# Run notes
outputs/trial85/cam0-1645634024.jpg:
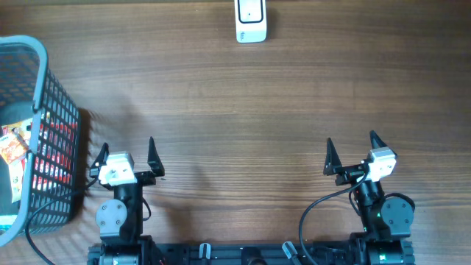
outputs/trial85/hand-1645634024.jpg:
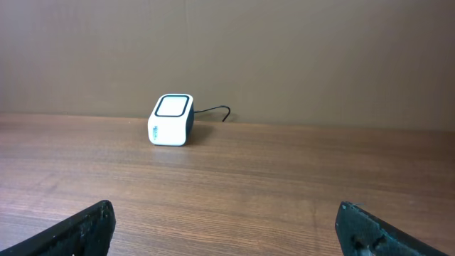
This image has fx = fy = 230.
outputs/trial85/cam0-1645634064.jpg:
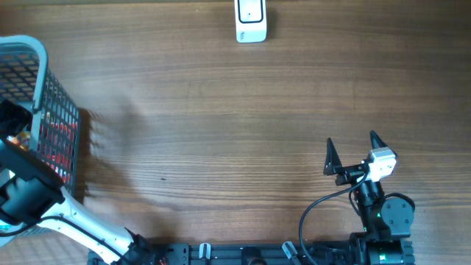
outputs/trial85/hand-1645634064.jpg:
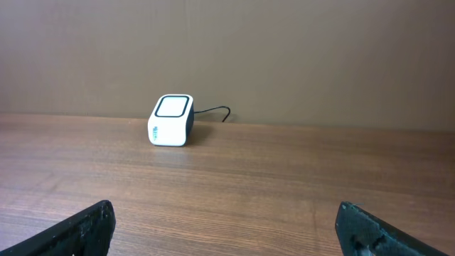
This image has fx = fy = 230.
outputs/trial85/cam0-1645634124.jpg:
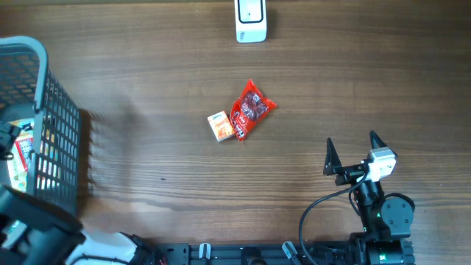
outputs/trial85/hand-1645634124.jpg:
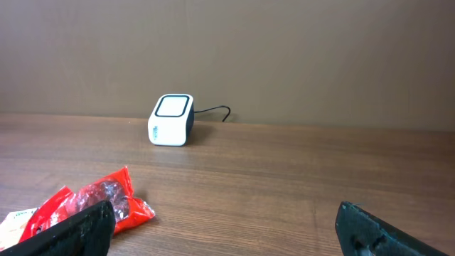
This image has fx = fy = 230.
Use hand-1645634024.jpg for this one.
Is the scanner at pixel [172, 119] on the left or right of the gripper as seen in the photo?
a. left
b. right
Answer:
a
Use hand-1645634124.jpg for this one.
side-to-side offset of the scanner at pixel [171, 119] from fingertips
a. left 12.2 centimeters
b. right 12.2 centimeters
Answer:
a
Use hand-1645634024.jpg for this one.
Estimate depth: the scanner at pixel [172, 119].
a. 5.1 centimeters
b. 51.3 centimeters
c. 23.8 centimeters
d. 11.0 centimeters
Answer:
b
